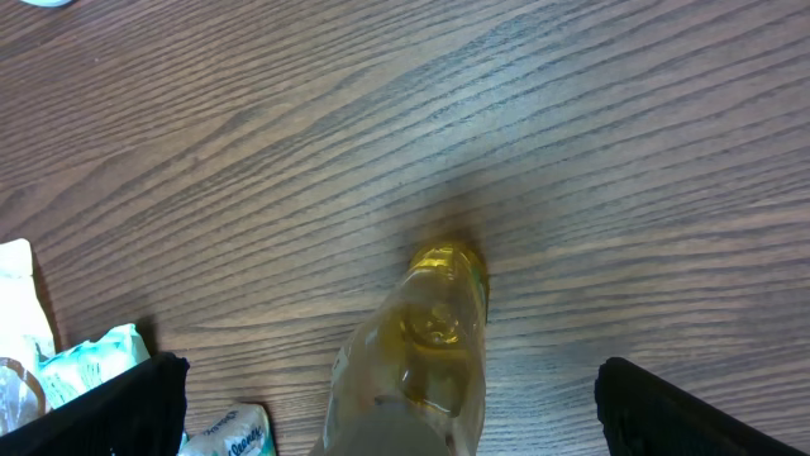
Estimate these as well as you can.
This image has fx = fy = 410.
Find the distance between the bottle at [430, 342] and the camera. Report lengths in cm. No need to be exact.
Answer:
About 11 cm.
